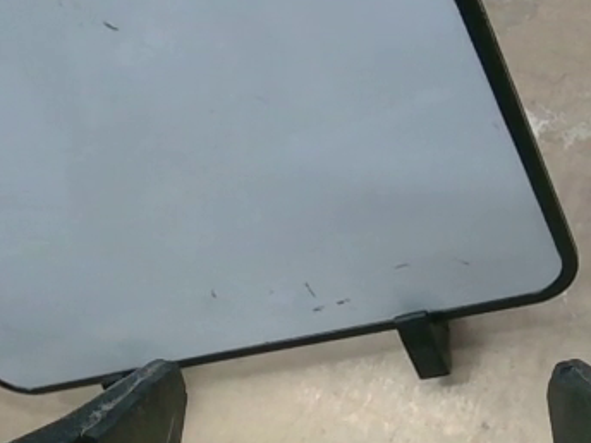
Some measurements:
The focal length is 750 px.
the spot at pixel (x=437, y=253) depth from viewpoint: 26 centimeters
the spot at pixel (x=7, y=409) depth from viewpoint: 43 centimeters
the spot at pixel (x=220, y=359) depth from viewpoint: 34 centimeters
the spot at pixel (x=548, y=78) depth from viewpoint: 32 centimeters
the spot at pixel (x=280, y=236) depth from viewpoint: 27 centimeters
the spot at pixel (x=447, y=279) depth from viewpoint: 27 centimeters
